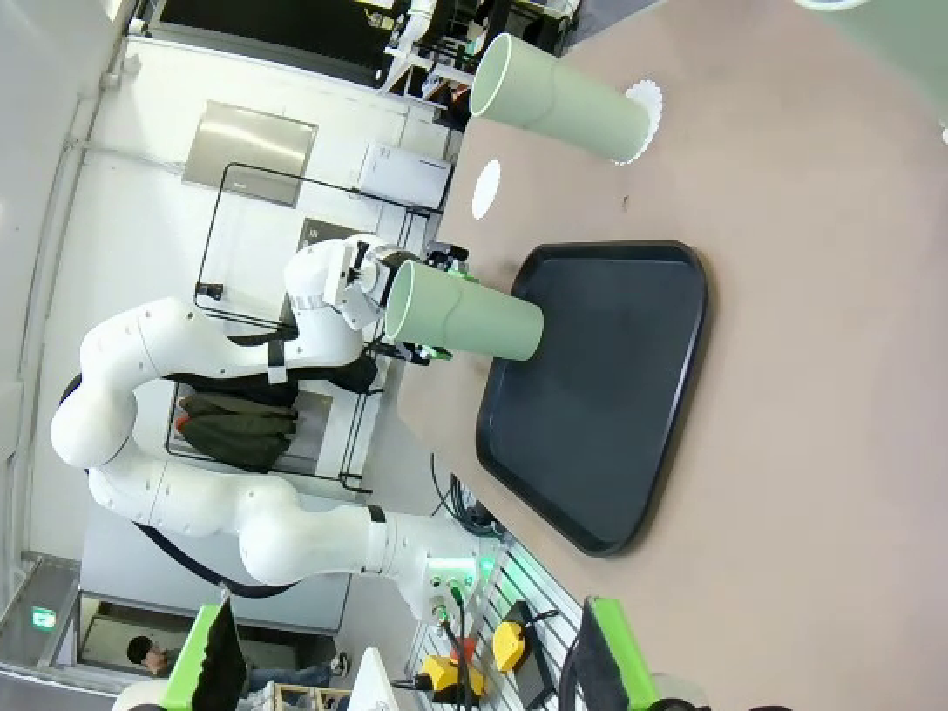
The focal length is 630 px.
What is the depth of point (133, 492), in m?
0.831
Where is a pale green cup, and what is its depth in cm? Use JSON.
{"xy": [443, 309], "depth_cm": 62.4}
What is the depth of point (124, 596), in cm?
417.2
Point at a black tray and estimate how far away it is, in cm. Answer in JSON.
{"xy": [574, 431], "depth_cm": 57.7}
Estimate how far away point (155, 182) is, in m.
3.912
